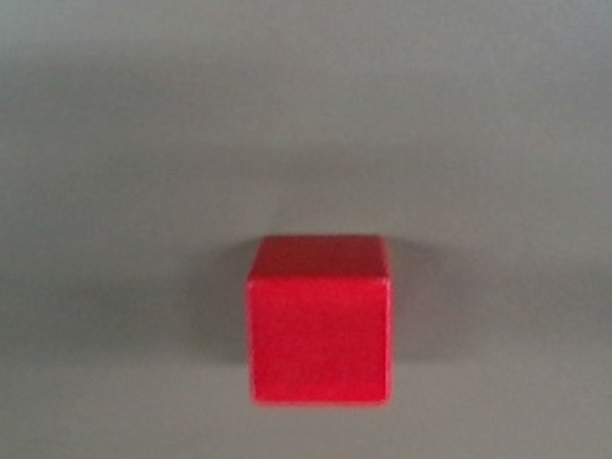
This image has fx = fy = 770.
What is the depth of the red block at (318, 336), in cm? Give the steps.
True size: about 6.2 cm
Edge pixels: (318, 237), (318, 406)
Size in pixels = 406 - 237 = 169 px
Distance = focal length * true size / size in pixels = 770 * 6.2 / 169 = 28.2 cm
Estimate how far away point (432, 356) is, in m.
0.318
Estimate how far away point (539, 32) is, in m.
0.283
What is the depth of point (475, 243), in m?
0.305
